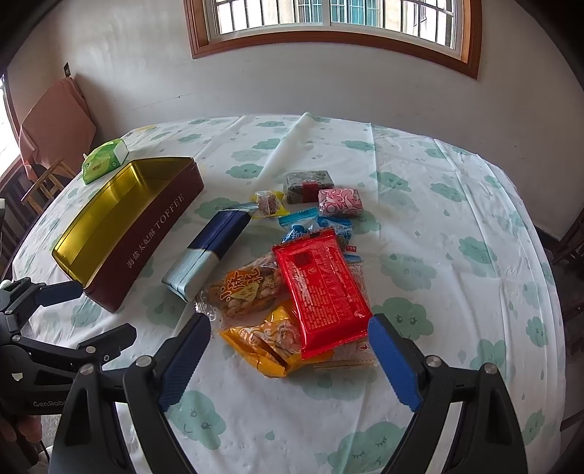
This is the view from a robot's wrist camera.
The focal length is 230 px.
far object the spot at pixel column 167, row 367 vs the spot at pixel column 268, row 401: the spot at pixel column 268, row 401
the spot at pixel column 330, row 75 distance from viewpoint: 83.8 centimetres
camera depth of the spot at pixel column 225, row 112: 113.9 centimetres
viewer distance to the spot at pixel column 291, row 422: 13.6 centimetres
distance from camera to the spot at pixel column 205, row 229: 23.7 centimetres
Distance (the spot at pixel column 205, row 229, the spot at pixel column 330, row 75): 107.9 centimetres
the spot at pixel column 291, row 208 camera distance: 27.6 centimetres
